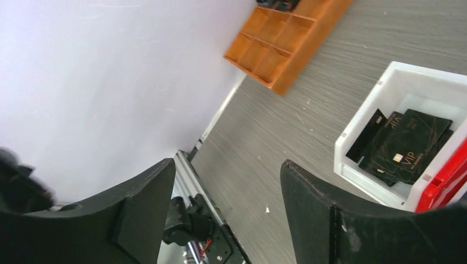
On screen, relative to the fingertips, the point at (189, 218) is lower.
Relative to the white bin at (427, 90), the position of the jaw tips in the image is lower.
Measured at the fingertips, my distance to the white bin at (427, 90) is 344 millimetres.
